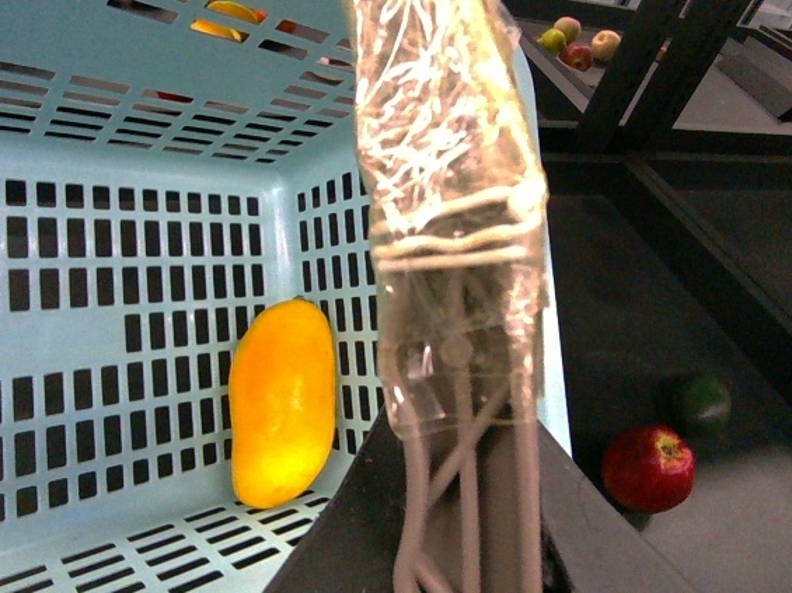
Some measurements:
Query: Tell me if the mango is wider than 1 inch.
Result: Yes.
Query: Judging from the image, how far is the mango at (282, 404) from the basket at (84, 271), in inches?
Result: About 5 inches.
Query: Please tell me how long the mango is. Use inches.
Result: About 4 inches.
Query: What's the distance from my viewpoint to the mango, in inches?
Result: About 12 inches.
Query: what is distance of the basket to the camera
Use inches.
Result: About 12 inches.
